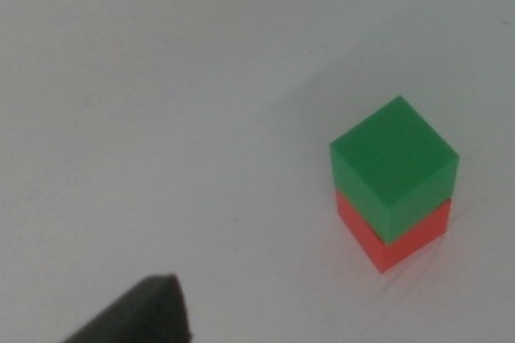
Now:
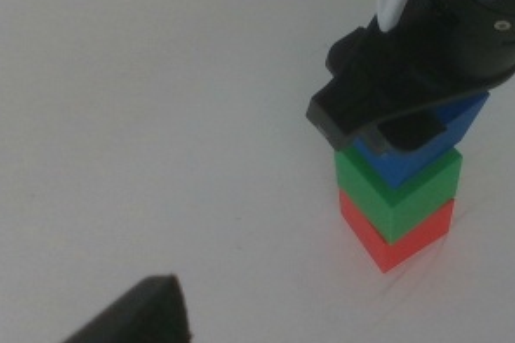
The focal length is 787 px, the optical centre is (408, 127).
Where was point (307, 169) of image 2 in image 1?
[304, 170]
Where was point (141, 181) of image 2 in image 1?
[138, 183]
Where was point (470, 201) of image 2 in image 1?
[468, 201]
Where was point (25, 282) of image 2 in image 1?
[21, 284]
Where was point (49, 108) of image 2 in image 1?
[45, 110]
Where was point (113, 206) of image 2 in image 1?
[110, 207]
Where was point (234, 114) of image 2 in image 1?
[230, 114]
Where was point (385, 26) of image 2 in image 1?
moved
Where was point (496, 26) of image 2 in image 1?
moved
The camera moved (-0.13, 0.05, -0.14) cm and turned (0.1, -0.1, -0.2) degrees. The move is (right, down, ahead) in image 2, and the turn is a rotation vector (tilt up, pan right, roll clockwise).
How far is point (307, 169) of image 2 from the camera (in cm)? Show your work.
Same point in image 1: (304, 170)
Lens distortion: small
Without the rotation = (304, 170) rotated by (-0.1, 0.1, 0.2) degrees = (305, 171)
Parallax in x = 305 - 307 = -2 px, too small to triangulate
Estimated depth: about 54.0 cm
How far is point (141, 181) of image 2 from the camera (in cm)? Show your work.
Same point in image 1: (138, 183)
Lens distortion: small
Without the rotation = (138, 183) rotated by (-0.1, 0.1, 0.2) degrees = (139, 183)
Parallax in x = 139 - 141 = -2 px, too small to triangulate
Estimated depth: about 53.7 cm
